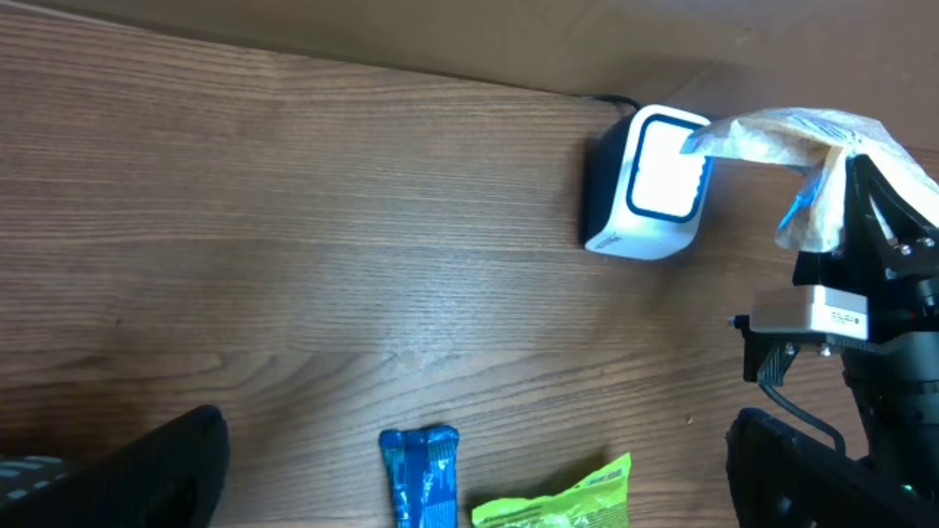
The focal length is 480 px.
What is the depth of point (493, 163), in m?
0.449
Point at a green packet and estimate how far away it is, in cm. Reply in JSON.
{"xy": [589, 506], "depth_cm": 39.0}
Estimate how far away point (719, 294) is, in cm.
49.8
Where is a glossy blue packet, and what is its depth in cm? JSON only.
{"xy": [418, 452], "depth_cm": 36.7}
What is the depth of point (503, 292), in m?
0.432
